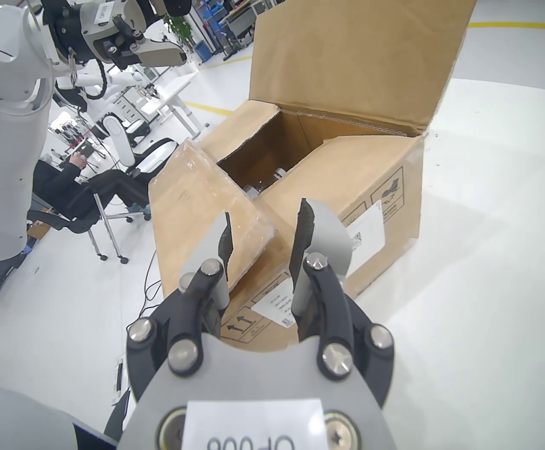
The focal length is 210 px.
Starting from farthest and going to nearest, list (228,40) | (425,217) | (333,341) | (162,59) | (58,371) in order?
(228,40) > (58,371) > (425,217) > (162,59) > (333,341)

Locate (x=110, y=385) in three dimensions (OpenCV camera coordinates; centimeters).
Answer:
(-89.9, 98.1, 112.0)

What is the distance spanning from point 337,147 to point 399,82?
0.231ft

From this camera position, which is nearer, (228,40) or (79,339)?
(79,339)

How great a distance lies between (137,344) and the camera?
0.203ft

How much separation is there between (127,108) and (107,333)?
4.687 m

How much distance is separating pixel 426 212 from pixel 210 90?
13.768 feet

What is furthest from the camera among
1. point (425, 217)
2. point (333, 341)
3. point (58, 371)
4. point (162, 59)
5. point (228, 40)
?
point (228, 40)

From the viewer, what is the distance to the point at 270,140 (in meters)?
0.378

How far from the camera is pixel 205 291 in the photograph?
0.076 metres

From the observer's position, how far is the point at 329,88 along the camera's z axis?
0.207 meters

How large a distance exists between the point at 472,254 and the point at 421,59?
0.206m

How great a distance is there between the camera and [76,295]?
6.212 feet

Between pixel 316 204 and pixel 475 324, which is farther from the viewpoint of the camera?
pixel 475 324

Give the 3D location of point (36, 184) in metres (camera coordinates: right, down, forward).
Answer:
(-1.463, -0.213, 1.230)

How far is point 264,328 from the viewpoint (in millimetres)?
173

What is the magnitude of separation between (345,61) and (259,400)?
9.71 inches

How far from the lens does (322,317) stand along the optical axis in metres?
0.067

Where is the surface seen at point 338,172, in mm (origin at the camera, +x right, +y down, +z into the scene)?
(64, -39, 175)

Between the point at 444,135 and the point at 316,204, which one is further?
the point at 444,135

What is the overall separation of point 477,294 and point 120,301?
1920 millimetres

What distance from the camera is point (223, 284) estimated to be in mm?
84

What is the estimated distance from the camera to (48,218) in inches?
57.89
